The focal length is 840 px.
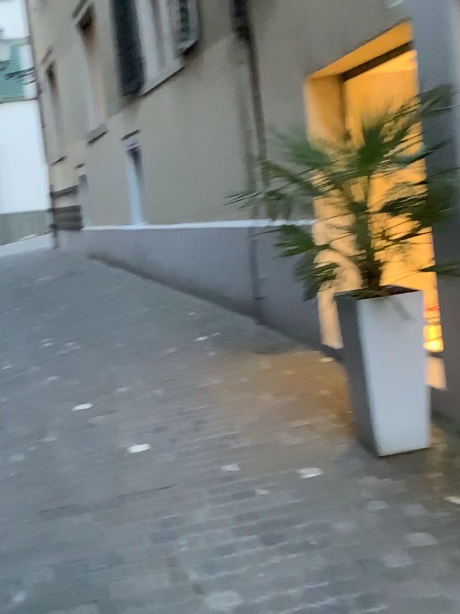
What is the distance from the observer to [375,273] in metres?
3.77

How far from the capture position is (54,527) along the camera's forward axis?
11.0 feet

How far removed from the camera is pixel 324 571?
285cm

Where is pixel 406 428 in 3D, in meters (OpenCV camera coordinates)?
(0.77, 0.53, 3.78)

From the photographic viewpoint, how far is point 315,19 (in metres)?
4.66

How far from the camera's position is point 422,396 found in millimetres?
3825

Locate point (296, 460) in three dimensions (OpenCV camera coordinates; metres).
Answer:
(0.29, 0.68, 3.85)

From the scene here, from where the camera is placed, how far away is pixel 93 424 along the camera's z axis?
4.62 metres

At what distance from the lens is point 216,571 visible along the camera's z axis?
114 inches

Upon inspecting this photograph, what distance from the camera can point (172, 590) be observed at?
110 inches

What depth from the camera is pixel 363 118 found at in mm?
3961

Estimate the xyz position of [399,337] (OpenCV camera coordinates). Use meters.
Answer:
(0.73, 0.13, 3.72)
